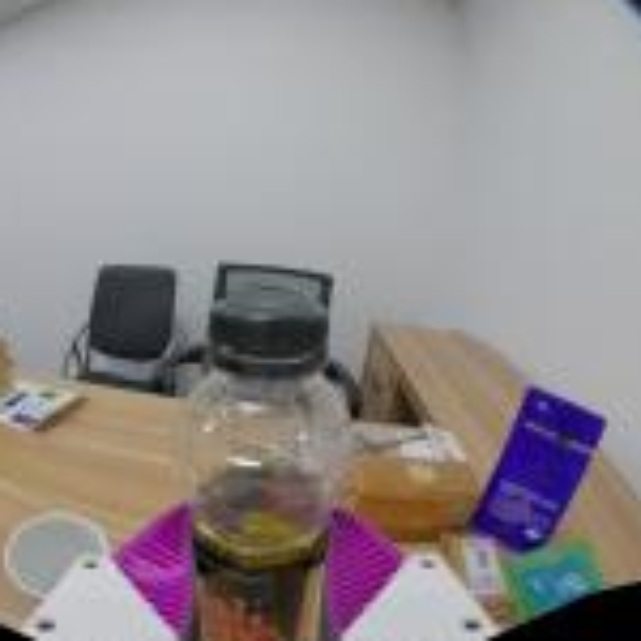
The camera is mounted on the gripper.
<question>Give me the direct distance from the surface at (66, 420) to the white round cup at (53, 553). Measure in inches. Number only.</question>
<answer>12.8</answer>
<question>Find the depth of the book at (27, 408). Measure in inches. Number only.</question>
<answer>18.6</answer>
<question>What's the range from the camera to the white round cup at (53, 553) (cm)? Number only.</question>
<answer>20.1</answer>
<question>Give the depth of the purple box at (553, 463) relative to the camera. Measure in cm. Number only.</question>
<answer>35.4</answer>
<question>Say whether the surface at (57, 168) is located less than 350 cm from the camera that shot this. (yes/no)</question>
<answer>Yes</answer>
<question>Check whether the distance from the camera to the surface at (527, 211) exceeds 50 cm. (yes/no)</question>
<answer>Yes</answer>
